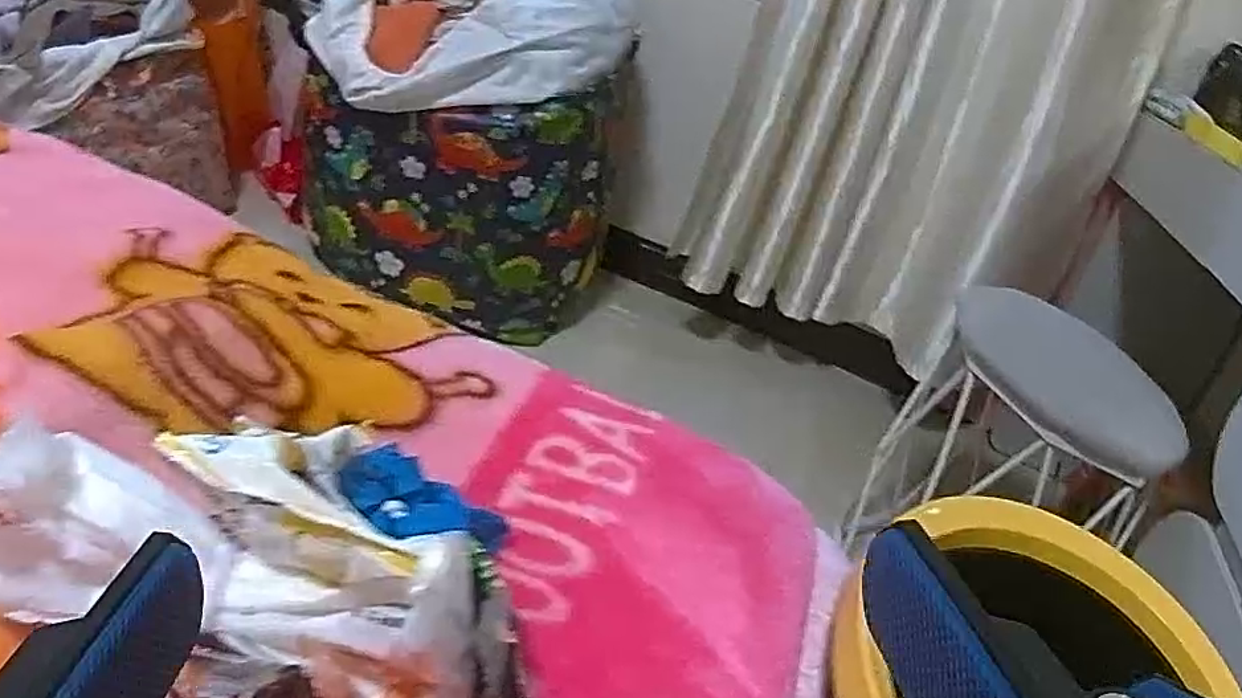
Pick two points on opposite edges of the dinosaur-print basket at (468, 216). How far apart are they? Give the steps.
Actual size ≈ 49.7 cm
Opposite edges: (306, 199), (605, 212)
Size in the image = sqrt((605 - 306)^2 + (212 - 199)^2) = 299 px
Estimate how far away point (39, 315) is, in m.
0.344
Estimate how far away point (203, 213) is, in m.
0.466
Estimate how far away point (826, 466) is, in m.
1.288
